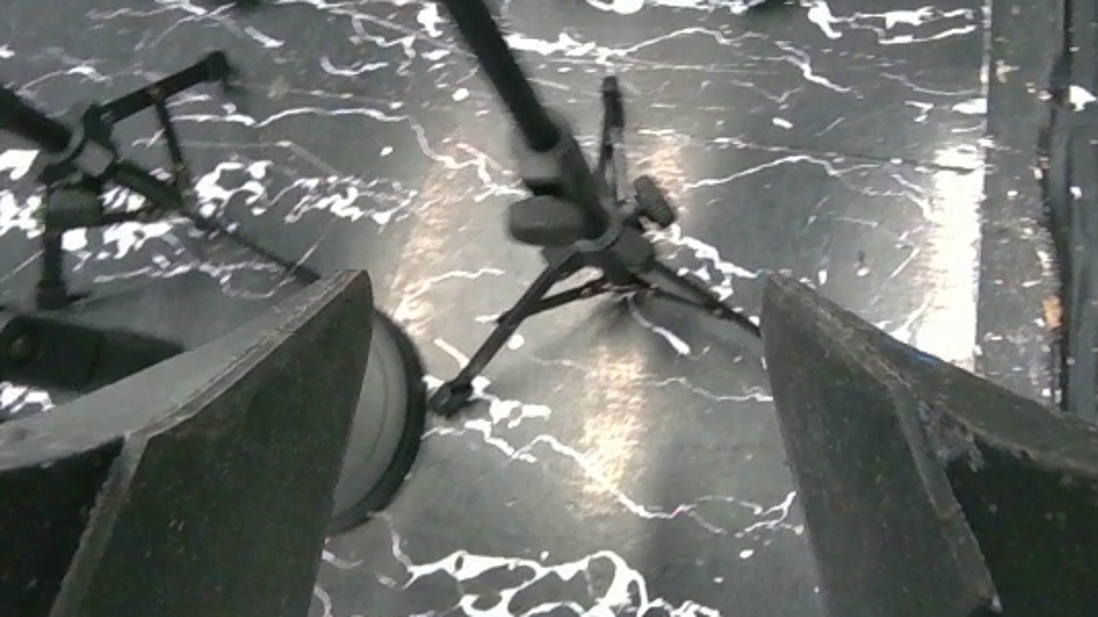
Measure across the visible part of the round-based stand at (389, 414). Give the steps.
Real size ≈ 8.0 cm
Endpoints: (366, 516), (408, 338)
Size in pixels = √((408 - 366)² + (516 - 338)²) = 183 px
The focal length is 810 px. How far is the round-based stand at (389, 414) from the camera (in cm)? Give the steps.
Distance from the camera = focal length × real size / size in pixels = 810 × 8.0 / 183 = 35.4 cm
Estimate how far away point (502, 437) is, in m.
0.361
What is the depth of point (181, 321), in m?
0.412
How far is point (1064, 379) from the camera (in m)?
0.332
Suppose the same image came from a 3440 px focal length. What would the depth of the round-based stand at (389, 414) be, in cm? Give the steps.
Distance from the camera = focal length × real size / size in pixels = 3440 × 8.0 / 183 = 150.4 cm
